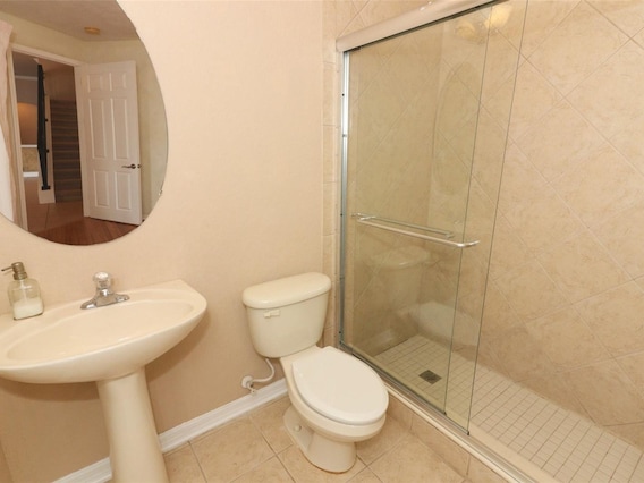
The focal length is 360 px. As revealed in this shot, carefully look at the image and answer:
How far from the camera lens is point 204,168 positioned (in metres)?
1.45

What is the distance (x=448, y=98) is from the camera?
4.89 ft

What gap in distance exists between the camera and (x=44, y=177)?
1.19 metres

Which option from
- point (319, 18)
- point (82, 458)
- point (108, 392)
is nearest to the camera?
point (108, 392)

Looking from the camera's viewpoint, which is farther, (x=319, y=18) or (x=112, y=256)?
(x=319, y=18)

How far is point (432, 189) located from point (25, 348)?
159 cm

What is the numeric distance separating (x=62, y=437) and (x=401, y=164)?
1837 mm

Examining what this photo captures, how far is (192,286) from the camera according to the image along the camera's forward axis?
1516 millimetres

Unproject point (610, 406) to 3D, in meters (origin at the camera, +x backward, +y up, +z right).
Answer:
(-1.66, -0.78, 1.36)

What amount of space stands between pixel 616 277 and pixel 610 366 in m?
0.43

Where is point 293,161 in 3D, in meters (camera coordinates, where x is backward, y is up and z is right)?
(-1.69, 0.38, -0.14)

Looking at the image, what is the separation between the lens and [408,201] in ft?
5.82

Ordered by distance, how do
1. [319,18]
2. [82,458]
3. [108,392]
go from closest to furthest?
[108,392] → [82,458] → [319,18]

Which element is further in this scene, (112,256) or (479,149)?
(479,149)

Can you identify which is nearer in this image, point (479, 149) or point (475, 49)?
point (475, 49)

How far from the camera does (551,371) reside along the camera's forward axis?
1.84m

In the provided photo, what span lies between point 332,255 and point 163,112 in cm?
107

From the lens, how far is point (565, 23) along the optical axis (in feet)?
5.20

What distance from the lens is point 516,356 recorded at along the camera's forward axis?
77.9 inches

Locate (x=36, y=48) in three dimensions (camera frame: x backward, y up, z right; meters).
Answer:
(-1.14, 0.61, -0.90)

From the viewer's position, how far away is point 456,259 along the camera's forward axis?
159 centimetres

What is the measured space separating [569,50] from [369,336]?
5.57 ft

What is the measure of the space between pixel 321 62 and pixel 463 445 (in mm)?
1797
